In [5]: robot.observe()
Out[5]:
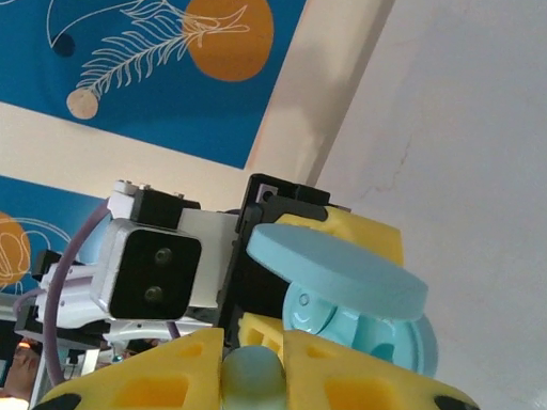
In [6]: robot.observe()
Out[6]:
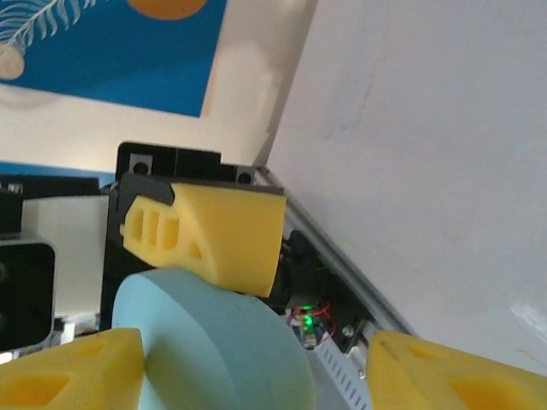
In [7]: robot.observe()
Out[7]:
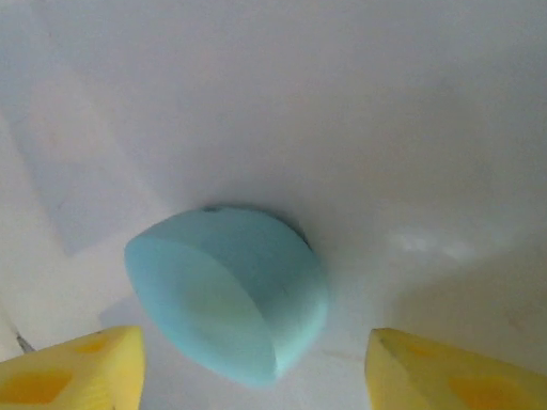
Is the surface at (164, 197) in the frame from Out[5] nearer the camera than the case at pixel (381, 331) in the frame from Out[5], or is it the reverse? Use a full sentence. From the camera's viewpoint, the closer of the surface at (164, 197) in the frame from Out[5] and the case at pixel (381, 331) in the frame from Out[5] is the case at pixel (381, 331) in the frame from Out[5].
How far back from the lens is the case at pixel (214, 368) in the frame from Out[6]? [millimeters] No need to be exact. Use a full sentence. The case at pixel (214, 368) in the frame from Out[6] is at a depth of 81 millimeters.
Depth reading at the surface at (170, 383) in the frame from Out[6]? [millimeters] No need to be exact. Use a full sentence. The surface at (170, 383) in the frame from Out[6] is at a depth of 89 millimeters.
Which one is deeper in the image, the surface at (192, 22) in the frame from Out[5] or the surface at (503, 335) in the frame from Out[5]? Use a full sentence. Of the surface at (503, 335) in the frame from Out[5] and the surface at (192, 22) in the frame from Out[5], the one sitting further away is the surface at (192, 22) in the frame from Out[5].
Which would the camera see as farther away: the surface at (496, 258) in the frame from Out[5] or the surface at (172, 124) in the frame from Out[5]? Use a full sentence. Comparing the surface at (496, 258) in the frame from Out[5] with the surface at (172, 124) in the frame from Out[5], the object at greater depth is the surface at (172, 124) in the frame from Out[5].
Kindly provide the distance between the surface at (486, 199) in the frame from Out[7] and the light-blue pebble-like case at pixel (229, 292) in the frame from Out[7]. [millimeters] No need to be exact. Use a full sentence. The vector from the surface at (486, 199) in the frame from Out[7] to the light-blue pebble-like case at pixel (229, 292) in the frame from Out[7] has a length of 52 millimeters.
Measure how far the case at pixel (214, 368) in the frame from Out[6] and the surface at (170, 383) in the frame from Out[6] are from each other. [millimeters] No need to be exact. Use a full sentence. The segment joining the case at pixel (214, 368) in the frame from Out[6] and the surface at (170, 383) in the frame from Out[6] has a length of 15 millimeters.
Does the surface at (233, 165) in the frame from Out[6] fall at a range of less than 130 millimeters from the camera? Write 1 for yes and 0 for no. 0
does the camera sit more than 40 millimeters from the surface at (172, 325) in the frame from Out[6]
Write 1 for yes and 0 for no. 1
